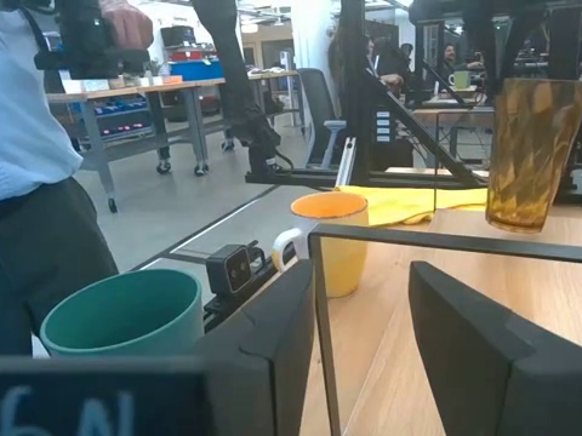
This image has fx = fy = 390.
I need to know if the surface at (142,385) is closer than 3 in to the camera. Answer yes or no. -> yes
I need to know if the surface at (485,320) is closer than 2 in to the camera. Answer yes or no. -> no
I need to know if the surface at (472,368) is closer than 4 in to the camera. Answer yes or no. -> yes
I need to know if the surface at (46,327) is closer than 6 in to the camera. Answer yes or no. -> no
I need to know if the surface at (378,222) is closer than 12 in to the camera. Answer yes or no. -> no
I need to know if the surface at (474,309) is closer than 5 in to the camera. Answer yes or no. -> yes
